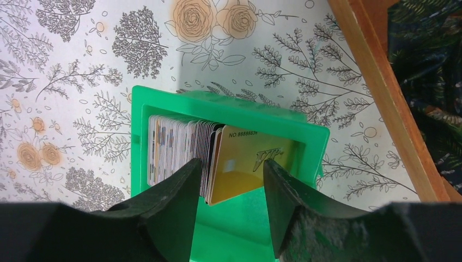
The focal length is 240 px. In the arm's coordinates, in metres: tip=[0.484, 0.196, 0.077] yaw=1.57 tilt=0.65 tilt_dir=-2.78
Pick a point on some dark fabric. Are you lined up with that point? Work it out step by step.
Dark fabric: at (424, 20)
Spot straight below the gripper: (231, 162)
Gap right in the image ≈ 0.091 m
Gap up in the image ≈ 0.077 m
Image right, in the arm's axes = (cos(yaw), sin(yaw)) = (cos(1.57), sin(1.57)) = (0.001, 1.000)
Image up, in the arm's axes = (-sin(yaw), cos(yaw)) = (-1.000, 0.001)
Move = gap right × image right + gap up × image up = 0.091 × (0.001, 1.000) + 0.077 × (-1.000, 0.001) = (-0.077, 0.091) m
New position = tip + move = (0.484, 0.196) + (-0.077, 0.091) = (0.407, 0.287) m
Length of the move = √((-0.077)² + 0.091²) = 0.119 m
Lined up (within 0.02 m)? 0.119 ≥ 0.02, so no
